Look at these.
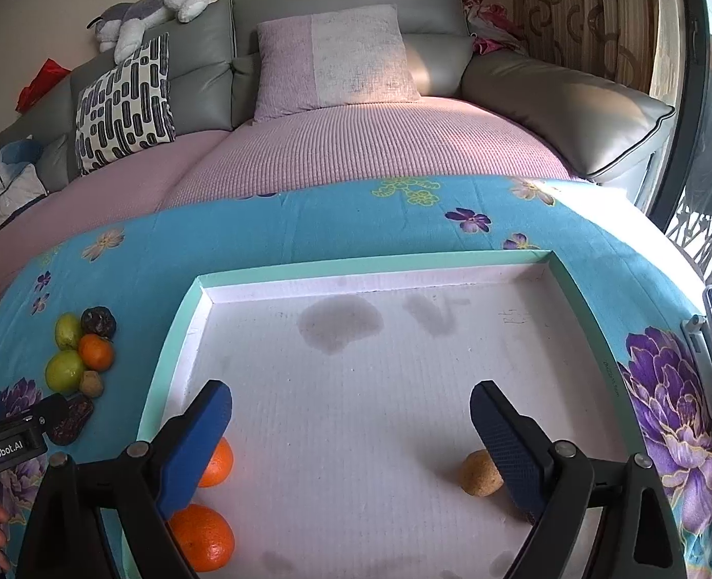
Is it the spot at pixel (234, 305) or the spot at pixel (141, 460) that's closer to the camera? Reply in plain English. Looking at the spot at pixel (234, 305) and the spot at pixel (141, 460), the camera sits closer to the spot at pixel (141, 460).
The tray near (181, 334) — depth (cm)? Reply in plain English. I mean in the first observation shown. Relative to the camera, the tray near (181, 334) sits at a depth of 20.1 cm.
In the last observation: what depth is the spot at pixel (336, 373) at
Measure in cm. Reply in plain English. The spot at pixel (336, 373) sits 19.5 cm from the camera.
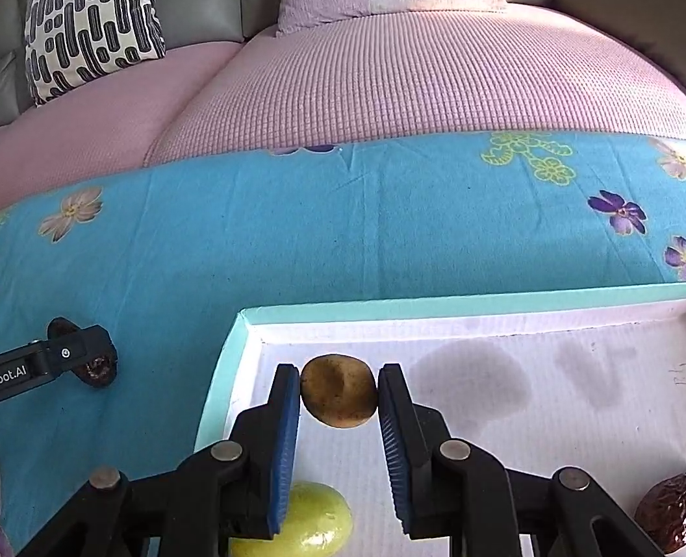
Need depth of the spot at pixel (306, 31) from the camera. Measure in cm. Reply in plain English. The spot at pixel (306, 31) sits 56.9 cm from the camera.
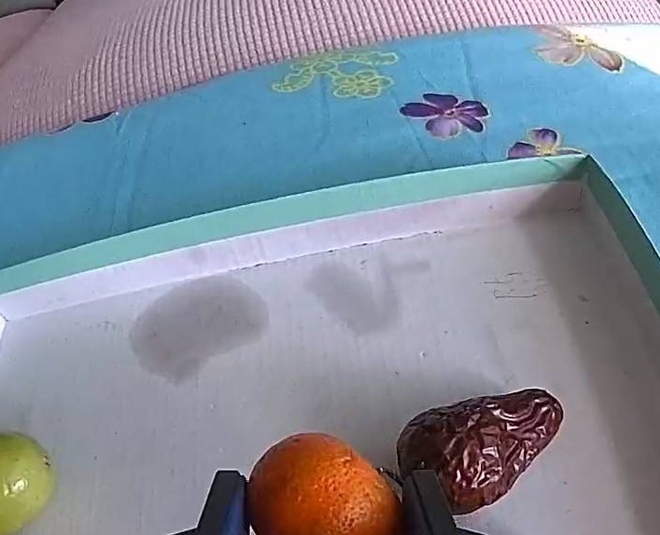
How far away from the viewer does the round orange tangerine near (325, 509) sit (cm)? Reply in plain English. The photo places the round orange tangerine near (325, 509) at a depth of 10.2 cm.
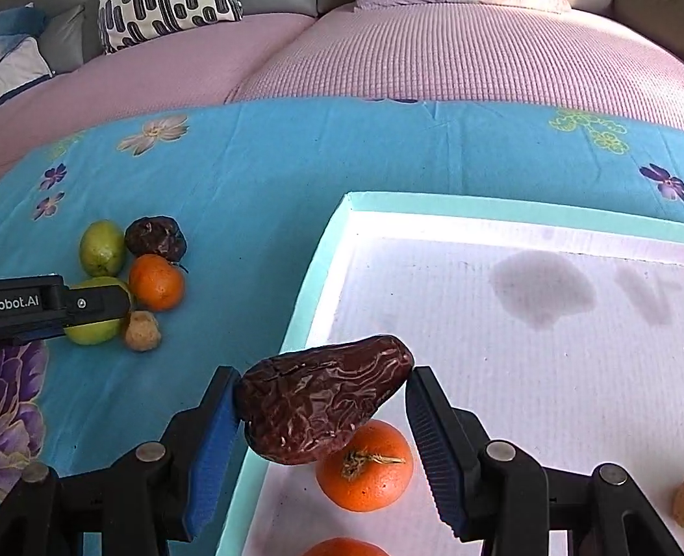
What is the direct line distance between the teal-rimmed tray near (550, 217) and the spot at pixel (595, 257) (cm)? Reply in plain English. The straight-line distance between the teal-rimmed tray near (550, 217) and the spot at pixel (595, 257) is 4.1 cm.
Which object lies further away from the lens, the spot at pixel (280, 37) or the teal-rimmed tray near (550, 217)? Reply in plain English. Of the two, the spot at pixel (280, 37) and the teal-rimmed tray near (550, 217), the farther is the spot at pixel (280, 37).
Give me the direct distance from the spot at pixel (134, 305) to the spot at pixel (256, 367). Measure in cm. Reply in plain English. Going straight from the spot at pixel (134, 305) to the spot at pixel (256, 367) covers 14.7 cm.
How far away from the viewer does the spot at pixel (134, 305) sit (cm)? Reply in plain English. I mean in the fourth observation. Measured from the camera, the spot at pixel (134, 305) is 21.9 cm away.
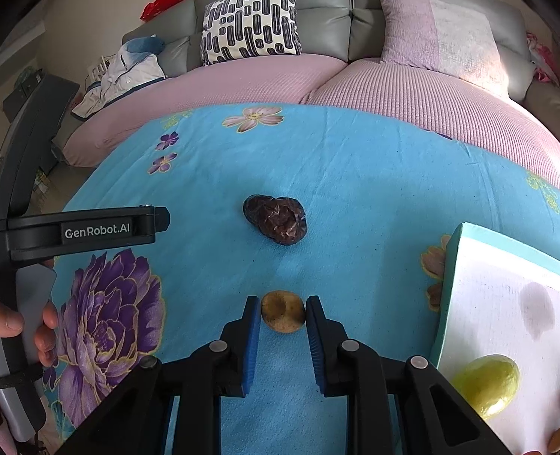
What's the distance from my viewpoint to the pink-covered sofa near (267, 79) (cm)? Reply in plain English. Relative to the camera, the pink-covered sofa near (267, 79) sits at a depth of 44.3 cm.
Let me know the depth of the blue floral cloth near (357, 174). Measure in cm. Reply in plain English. The camera sees the blue floral cloth near (357, 174) at a depth of 20.0 cm.
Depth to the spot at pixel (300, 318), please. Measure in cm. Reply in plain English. The photo places the spot at pixel (300, 318) at a depth of 11.8 cm.
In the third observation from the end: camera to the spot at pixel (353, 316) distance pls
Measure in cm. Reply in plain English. Seen from the camera, the spot at pixel (353, 316) lies at a depth of 22.1 cm.
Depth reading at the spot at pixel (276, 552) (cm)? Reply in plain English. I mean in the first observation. The depth of the spot at pixel (276, 552) is 11.9 cm.
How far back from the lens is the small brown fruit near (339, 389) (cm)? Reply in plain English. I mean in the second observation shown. The camera's distance to the small brown fruit near (339, 389) comes out to 11.8 cm.
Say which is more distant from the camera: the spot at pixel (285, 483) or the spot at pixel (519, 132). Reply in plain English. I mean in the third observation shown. Measured from the camera, the farther of the spot at pixel (285, 483) and the spot at pixel (519, 132) is the spot at pixel (519, 132).
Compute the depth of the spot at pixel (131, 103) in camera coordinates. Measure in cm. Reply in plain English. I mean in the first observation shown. The spot at pixel (131, 103) lies at roughly 61.4 cm from the camera.
